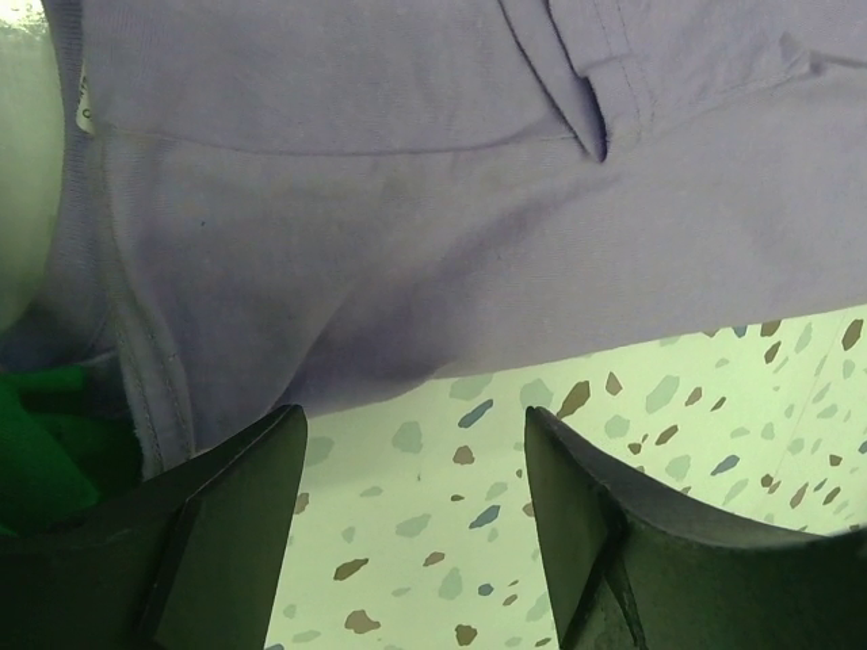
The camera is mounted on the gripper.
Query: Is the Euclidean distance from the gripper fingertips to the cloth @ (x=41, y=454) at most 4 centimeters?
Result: no
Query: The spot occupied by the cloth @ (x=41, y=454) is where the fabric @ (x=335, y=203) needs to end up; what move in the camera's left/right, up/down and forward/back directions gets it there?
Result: left: 5.0 centimeters, down: 6.1 centimeters and back: 4.8 centimeters
